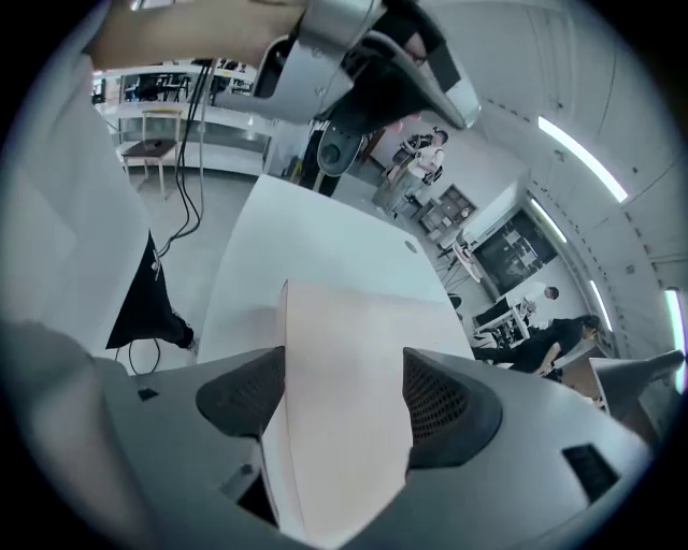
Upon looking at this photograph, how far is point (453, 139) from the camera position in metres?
2.805

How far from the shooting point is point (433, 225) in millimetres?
3542

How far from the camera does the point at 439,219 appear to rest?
3.417 metres

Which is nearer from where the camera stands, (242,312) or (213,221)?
(242,312)

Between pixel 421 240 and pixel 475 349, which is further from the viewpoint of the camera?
pixel 421 240

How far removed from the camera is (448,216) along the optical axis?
10.268 feet

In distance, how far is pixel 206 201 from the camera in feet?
3.544

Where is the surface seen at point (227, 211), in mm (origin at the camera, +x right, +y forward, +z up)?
(-975, 1138, 510)

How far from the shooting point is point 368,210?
8.617 feet

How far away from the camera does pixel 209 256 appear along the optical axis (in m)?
0.880

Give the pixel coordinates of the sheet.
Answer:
(344, 376)

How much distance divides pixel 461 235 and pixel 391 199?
1.732 meters

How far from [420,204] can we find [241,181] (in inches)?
155.51

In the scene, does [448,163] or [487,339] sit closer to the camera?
[487,339]

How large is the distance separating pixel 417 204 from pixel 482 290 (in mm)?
2986

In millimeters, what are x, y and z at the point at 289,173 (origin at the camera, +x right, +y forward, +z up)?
(-691, 1823, 1257)

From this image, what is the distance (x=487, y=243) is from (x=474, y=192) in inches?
101.17

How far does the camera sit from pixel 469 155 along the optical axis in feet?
8.800
